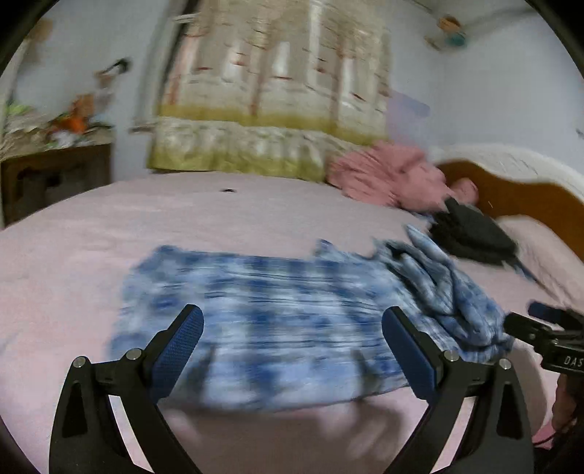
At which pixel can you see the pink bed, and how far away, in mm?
[110,233], 303 mm

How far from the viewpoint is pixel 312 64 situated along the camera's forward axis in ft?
3.255

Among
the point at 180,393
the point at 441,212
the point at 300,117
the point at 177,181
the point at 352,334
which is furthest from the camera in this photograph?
the point at 300,117

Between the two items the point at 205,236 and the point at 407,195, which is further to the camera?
the point at 407,195

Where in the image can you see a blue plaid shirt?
(277, 314)

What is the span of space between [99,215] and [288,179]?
1.024 metres

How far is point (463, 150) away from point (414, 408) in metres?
1.561

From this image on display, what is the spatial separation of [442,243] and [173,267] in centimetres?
62.9

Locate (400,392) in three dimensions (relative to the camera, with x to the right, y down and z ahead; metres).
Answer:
(0.084, 0.114, 0.131)

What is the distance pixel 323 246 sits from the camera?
0.395m

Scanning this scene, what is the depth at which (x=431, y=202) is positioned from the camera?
33.38 inches

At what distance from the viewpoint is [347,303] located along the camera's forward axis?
0.210 meters

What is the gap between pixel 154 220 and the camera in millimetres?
399

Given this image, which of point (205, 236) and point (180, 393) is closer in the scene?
point (180, 393)

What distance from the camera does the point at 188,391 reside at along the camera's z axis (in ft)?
0.349

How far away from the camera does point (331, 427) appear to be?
105 mm

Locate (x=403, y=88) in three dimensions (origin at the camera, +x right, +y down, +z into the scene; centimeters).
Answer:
(80.5, -111.0, 117.2)

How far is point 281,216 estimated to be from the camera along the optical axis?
556mm

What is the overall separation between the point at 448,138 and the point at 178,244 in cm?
173.3
